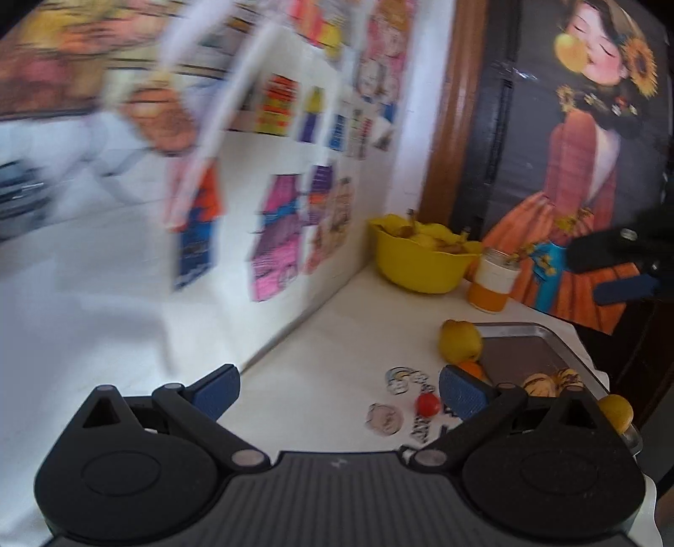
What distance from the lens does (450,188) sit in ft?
1.978

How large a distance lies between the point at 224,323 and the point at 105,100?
0.568ft

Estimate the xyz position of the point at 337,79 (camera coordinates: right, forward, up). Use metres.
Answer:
(-0.002, 0.251, 0.204)

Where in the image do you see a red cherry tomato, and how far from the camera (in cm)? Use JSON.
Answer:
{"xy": [429, 405], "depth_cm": 27.2}

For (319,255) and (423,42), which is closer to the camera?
(319,255)

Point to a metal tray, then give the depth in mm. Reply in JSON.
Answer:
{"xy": [531, 349], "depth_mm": 417}

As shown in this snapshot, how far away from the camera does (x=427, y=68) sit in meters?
0.524

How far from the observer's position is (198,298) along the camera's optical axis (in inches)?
7.58

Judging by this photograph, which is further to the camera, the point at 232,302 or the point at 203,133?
the point at 232,302

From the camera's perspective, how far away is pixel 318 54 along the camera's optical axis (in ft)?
0.690

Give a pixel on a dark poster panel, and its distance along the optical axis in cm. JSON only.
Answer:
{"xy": [590, 168], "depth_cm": 61.9}

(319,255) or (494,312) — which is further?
(494,312)

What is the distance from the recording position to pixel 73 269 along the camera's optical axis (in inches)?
4.05

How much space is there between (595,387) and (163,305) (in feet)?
1.705

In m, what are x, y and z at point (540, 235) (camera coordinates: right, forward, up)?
(0.575, 0.748, 0.159)

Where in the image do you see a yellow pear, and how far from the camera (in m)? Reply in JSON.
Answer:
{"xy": [459, 341], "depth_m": 0.343}

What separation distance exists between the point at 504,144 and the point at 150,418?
2.998 feet

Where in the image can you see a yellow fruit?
(616, 412)

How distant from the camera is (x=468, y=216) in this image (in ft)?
2.651

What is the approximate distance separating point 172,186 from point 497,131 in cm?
84.7

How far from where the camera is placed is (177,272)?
16.9 centimetres

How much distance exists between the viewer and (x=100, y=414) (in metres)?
0.068
